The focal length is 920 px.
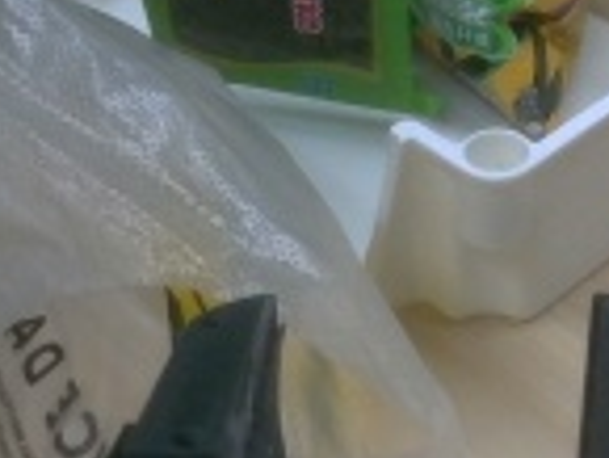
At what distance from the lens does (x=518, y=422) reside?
25.4 centimetres

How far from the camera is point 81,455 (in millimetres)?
267

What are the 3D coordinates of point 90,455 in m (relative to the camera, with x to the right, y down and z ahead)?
(-0.062, 0.067, 0.266)

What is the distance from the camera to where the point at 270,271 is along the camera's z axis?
14.2 cm

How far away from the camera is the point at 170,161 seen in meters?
0.157

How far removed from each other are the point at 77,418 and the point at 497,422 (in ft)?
0.412

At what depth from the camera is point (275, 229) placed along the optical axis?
0.149 m

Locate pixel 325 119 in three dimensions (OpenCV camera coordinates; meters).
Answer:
(0.009, -0.043, 0.367)

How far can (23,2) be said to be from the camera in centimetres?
17.4

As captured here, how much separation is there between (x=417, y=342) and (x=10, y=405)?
0.420 feet

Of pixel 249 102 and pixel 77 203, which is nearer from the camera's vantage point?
pixel 77 203

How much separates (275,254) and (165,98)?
39 mm

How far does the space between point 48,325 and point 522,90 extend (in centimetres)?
18.3

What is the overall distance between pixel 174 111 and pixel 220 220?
0.024m

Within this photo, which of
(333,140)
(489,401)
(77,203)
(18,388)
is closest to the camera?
(77,203)

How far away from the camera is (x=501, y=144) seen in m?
0.224

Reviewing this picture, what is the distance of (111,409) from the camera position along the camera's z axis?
0.907ft

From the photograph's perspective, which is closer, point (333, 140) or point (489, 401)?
point (489, 401)

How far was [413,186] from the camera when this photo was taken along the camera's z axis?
238 mm

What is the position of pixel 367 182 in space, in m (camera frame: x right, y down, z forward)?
(0.023, -0.016, 0.336)

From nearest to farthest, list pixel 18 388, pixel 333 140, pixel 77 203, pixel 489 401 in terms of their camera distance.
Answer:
pixel 77 203 < pixel 489 401 < pixel 18 388 < pixel 333 140

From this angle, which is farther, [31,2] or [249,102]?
[249,102]

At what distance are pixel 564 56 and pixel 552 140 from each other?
0.130 metres
